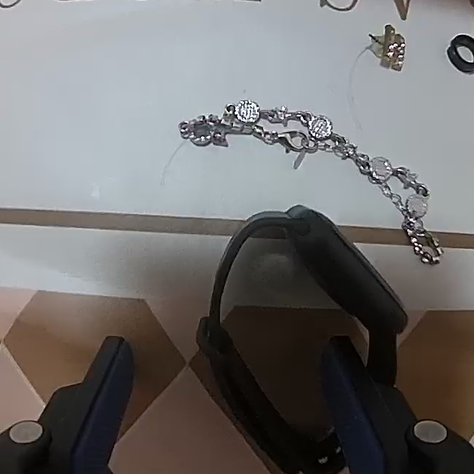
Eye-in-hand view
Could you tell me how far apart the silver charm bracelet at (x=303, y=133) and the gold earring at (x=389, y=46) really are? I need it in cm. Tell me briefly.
I'd say 4.4 cm.
